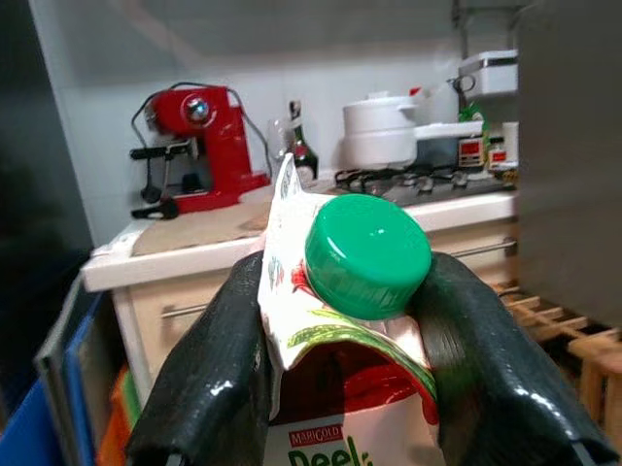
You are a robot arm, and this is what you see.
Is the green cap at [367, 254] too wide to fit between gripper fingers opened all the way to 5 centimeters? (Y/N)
N
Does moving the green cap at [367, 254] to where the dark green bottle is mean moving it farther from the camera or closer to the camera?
farther
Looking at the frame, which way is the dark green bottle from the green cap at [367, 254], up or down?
up
